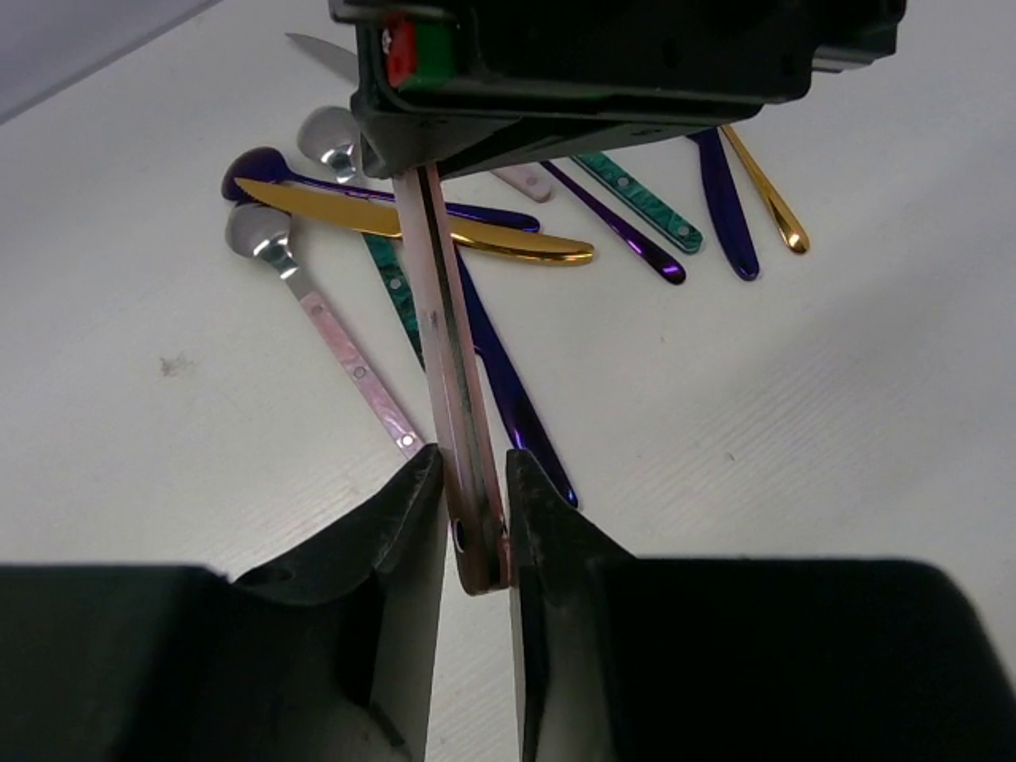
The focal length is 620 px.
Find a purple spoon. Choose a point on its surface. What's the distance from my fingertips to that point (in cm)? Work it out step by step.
Where the fingertips would meet: pixel (479, 461), depth ≈ 14.9 cm
Purple spoon: pixel (669, 269), depth ≈ 32.8 cm
Ahead = object depth - fingertip depth = 32.8 - 14.9 = 17.9 cm
Right of the fingertips ≈ 9.4 cm
Down from the fingertips ≈ -8.1 cm
Distance = sqrt(ahead^2 + right^2 + down^2) = sqrt(17.9^2 + 9.4^2 + (-8.1)^2) = 21.8 cm
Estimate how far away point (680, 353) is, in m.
0.32
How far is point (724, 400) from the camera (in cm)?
30.3
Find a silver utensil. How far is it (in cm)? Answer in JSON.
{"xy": [256, 229], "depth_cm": 36.1}
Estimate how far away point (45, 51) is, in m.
0.44
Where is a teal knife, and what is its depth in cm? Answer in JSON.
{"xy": [675, 229], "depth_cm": 33.2}
